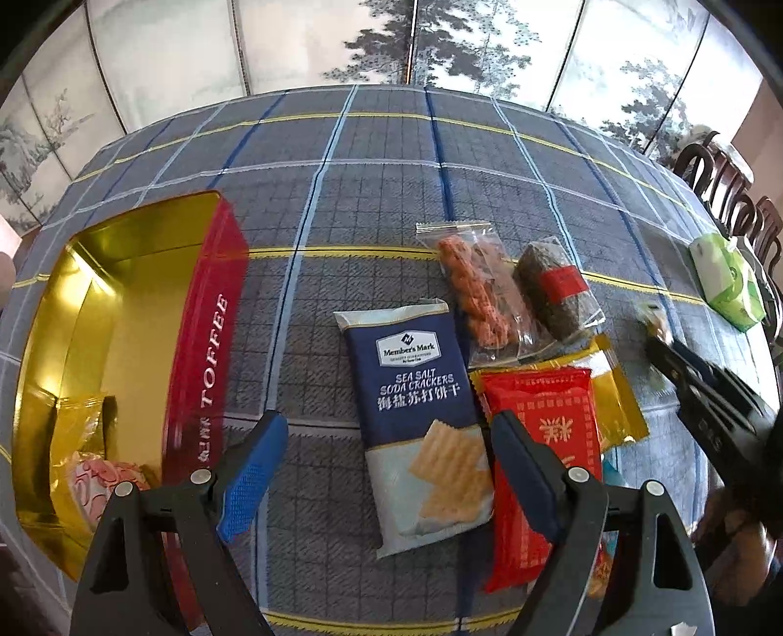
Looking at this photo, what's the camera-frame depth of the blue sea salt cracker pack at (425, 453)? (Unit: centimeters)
12.3 centimeters.
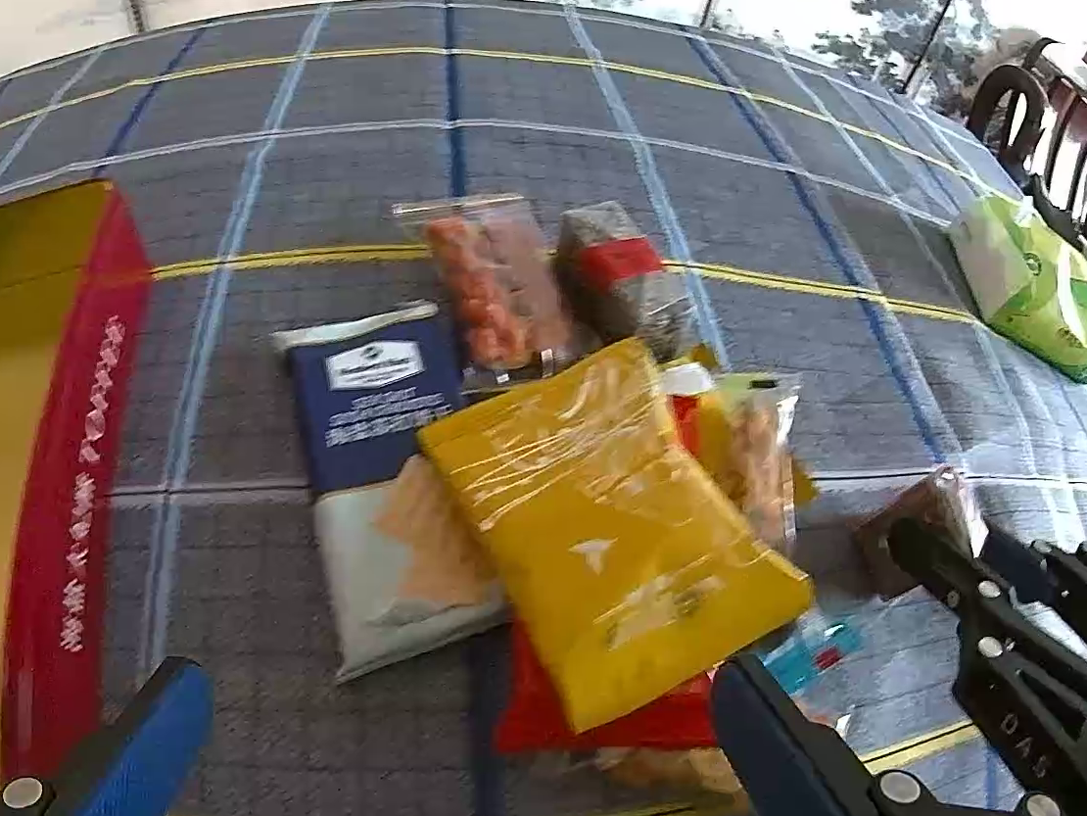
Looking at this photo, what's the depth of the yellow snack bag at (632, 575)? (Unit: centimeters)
13.9 centimeters.
